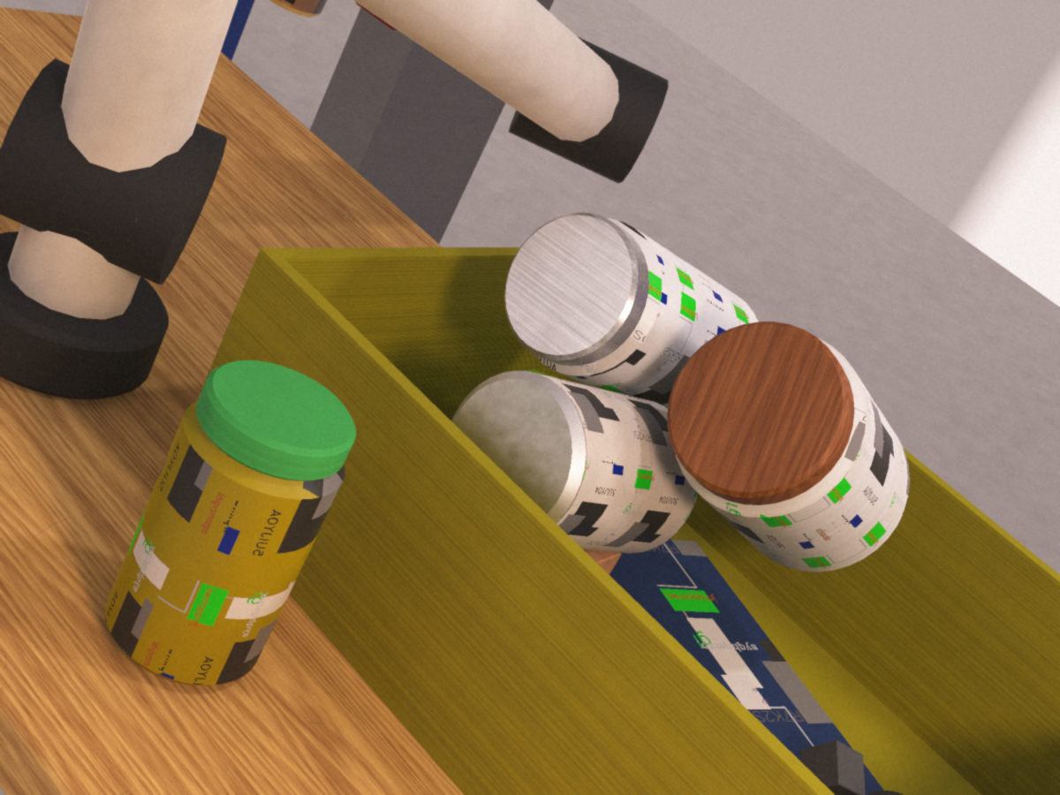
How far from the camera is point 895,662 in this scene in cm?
87.5

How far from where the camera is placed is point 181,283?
36.90 inches

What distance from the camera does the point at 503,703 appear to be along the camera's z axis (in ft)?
2.170

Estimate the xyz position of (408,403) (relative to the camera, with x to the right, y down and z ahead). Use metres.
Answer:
(-0.050, 0.002, 0.684)

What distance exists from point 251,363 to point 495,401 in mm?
118

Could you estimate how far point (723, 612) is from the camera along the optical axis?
0.866 m

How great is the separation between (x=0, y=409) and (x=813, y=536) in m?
0.374

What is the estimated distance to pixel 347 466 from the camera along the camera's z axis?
71.0 cm

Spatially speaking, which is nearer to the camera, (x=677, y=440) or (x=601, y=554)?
(x=677, y=440)

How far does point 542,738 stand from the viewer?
2.131ft

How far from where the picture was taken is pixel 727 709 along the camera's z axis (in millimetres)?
592

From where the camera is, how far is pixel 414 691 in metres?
0.693

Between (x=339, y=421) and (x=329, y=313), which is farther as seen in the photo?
(x=329, y=313)

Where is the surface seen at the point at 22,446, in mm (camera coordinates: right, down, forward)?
(-228, 22, 745)

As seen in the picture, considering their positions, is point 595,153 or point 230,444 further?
point 595,153

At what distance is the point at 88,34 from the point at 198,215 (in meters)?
0.128

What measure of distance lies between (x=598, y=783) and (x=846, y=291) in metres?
3.813
